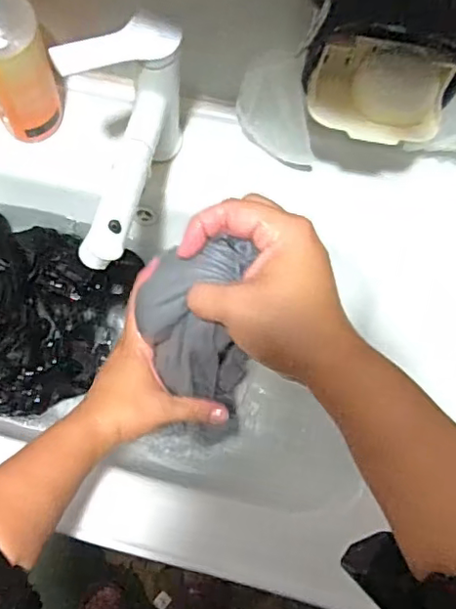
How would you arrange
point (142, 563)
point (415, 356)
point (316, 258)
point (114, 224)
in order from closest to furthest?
point (316, 258)
point (114, 224)
point (142, 563)
point (415, 356)

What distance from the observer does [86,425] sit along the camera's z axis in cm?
40.6

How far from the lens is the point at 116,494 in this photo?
0.511m

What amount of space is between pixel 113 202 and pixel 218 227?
0.163m

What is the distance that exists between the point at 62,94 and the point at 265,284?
0.460m

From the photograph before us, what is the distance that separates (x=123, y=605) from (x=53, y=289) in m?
0.347

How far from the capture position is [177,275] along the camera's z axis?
1.182 feet

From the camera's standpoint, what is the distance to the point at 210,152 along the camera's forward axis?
659mm

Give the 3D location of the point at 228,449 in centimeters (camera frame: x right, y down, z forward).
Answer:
(0.0, 16.0, 62.1)

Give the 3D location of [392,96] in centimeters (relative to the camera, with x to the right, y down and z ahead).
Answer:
(13.6, -17.4, 53.6)

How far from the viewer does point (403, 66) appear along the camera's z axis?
0.532 meters

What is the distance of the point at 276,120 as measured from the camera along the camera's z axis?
60.1cm

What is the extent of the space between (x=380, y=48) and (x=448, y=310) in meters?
0.256

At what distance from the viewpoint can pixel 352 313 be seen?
0.628 meters

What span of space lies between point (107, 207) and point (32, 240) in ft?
0.707

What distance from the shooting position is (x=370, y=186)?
66.0 cm

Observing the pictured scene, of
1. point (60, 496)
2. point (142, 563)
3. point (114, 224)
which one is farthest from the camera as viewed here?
point (142, 563)

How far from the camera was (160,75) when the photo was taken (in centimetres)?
51.7

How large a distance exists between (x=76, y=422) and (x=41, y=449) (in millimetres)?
33

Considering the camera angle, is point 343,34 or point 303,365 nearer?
point 303,365

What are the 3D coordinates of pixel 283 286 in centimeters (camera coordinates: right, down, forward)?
(2.8, -0.8, 30.9)

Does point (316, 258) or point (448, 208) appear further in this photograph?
point (448, 208)

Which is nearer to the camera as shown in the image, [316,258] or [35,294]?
[316,258]
